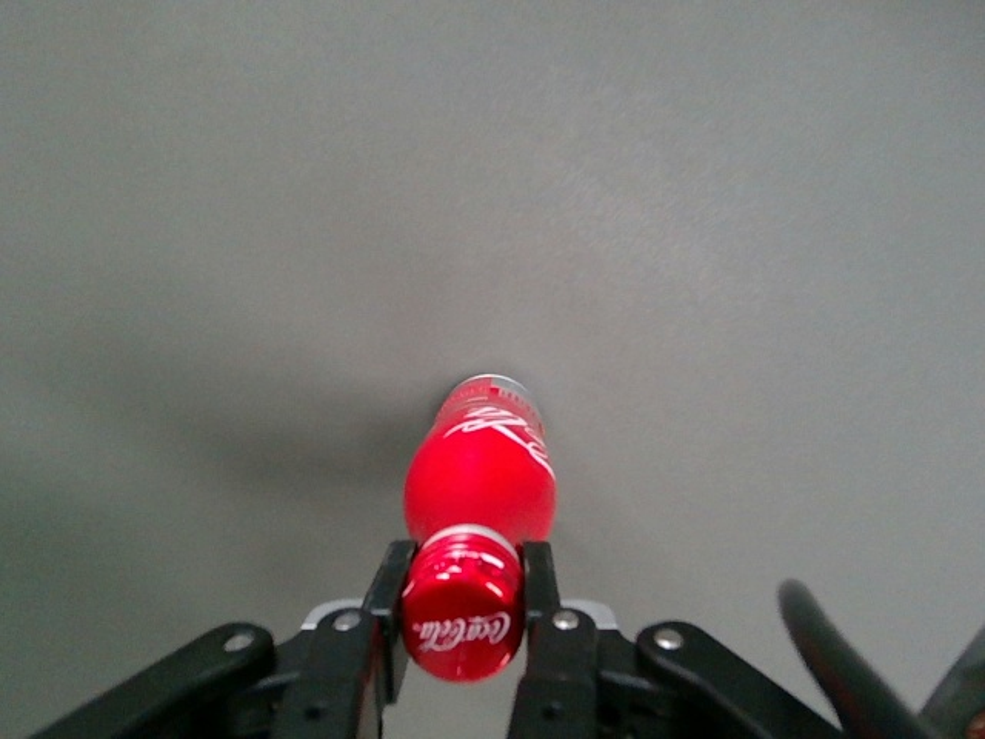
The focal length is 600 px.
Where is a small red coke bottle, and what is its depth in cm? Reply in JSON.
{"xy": [480, 476], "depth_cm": 16.8}
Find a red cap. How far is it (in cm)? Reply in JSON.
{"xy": [464, 593], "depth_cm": 12.1}
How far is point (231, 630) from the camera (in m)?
0.108
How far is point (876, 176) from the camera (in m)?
0.310
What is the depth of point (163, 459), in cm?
30.3
